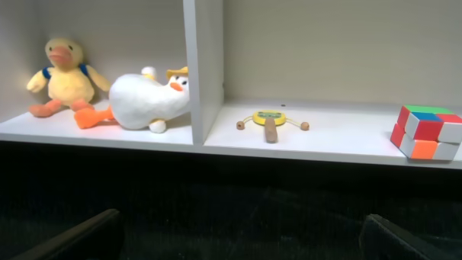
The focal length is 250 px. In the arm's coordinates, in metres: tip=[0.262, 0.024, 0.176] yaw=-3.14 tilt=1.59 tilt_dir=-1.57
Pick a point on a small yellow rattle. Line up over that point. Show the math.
Small yellow rattle: at (268, 121)
Where the gripper would land: below the image
Error right in the image ≈ 0.032 m
Error up in the image ≈ 0.260 m
Image right, in the arm's axes = (cos(yaw), sin(yaw)) = (cos(-3.14), sin(-3.14)) = (-1.000, -0.002)
Image up, in the arm's axes = (-sin(yaw), cos(yaw)) = (0.002, -1.000)
Move = error right × image right + error up × image up = 0.032 × (-1.000, -0.002) + 0.260 × (0.002, -1.000) = (-0.031, -0.260) m
Goal = tip + move = (0.262, 0.024) + (-0.031, -0.260) = (0.231, -0.236) m
Length of the move = √((-0.031)² + (-0.260)²) = 0.262 m
Lined up before the move (within 0.02 m)? 0.262 ≥ 0.02, so no
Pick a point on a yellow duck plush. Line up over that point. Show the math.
Yellow duck plush: at (65, 76)
Where the gripper would land: below the image
Error right in the image ≈ -0.290 m
Error up in the image ≈ 0.320 m
Image right, in the arm's axes = (cos(yaw), sin(yaw)) = (cos(-3.14), sin(-3.14)) = (-1.000, -0.002)
Image up, in the arm's axes = (-sin(yaw), cos(yaw)) = (0.002, -1.000)
Move = error right × image right + error up × image up = -0.290 × (-1.000, -0.002) + 0.320 × (0.002, -1.000) = (0.291, -0.319) m
Goal = tip + move = (0.262, 0.024) + (0.291, -0.319) = (0.553, -0.295) m
Length of the move = √(0.291² + (-0.319)²) = 0.432 m
Lined up before the move (within 0.02 m)? 0.432 ≥ 0.02, so no
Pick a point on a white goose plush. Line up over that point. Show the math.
White goose plush: at (145, 101)
Where the gripper would land: below the image
Error right in the image ≈ -0.131 m
Error up in the image ≈ 0.233 m
Image right, in the arm's axes = (cos(yaw), sin(yaw)) = (cos(-3.14), sin(-3.14)) = (-1.000, -0.002)
Image up, in the arm's axes = (-sin(yaw), cos(yaw)) = (0.002, -1.000)
Move = error right × image right + error up × image up = -0.131 × (-1.000, -0.002) + 0.233 × (0.002, -1.000) = (0.131, -0.233) m
Goal = tip + move = (0.262, 0.024) + (0.131, -0.233) = (0.393, -0.209) m
Length of the move = √(0.131² + (-0.233)²) = 0.267 m
Lined up before the move (within 0.02 m)? 0.267 ≥ 0.02, so no
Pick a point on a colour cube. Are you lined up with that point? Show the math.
Colour cube: at (428, 131)
Where the gripper would land: below the image
Error right in the image ≈ 0.202 m
Error up in the image ≈ 0.178 m
Image right, in the arm's axes = (cos(yaw), sin(yaw)) = (cos(-3.14), sin(-3.14)) = (-1.000, -0.002)
Image up, in the arm's axes = (-sin(yaw), cos(yaw)) = (0.002, -1.000)
Move = error right × image right + error up × image up = 0.202 × (-1.000, -0.002) + 0.178 × (0.002, -1.000) = (-0.202, -0.178) m
Goal = tip + move = (0.262, 0.024) + (-0.202, -0.178) = (0.060, -0.154) m
Length of the move = √((-0.202)² + (-0.178)²) = 0.269 m
Lined up (within 0.02 m)? 0.269 ≥ 0.02, so no
